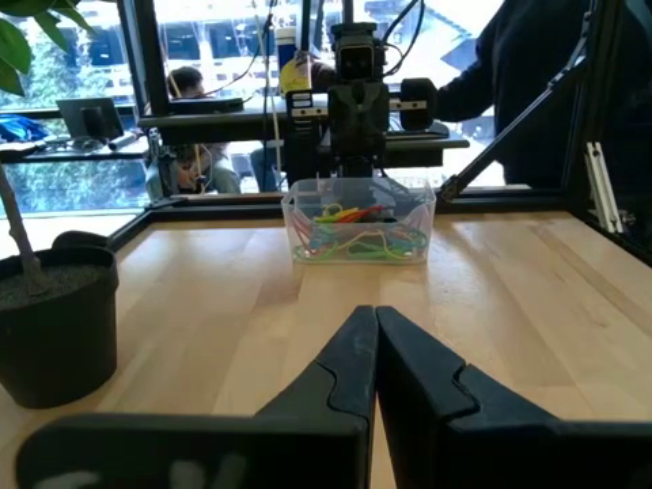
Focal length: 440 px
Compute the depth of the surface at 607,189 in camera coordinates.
About 66.6 centimeters.

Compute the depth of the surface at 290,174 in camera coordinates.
About 106.3 centimeters.

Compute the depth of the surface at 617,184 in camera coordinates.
About 75.5 centimeters.

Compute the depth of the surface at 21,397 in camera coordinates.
About 33.7 centimeters.

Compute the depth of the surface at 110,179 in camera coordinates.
About 355.4 centimeters.

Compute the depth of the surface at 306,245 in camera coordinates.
About 57.6 centimeters.

